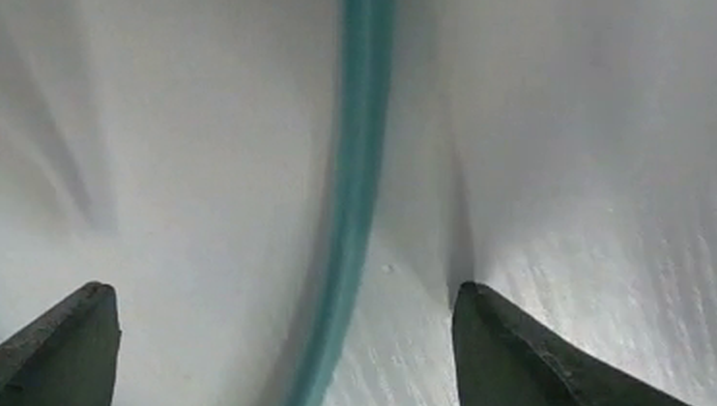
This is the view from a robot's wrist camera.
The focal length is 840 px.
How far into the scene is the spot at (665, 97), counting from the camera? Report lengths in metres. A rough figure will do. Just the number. 0.13
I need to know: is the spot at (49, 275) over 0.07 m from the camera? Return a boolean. True
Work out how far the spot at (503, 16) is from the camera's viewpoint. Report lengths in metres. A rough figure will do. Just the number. 0.12
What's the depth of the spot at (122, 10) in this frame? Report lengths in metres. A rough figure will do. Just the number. 0.13
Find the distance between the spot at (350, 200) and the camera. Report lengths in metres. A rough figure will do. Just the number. 0.14
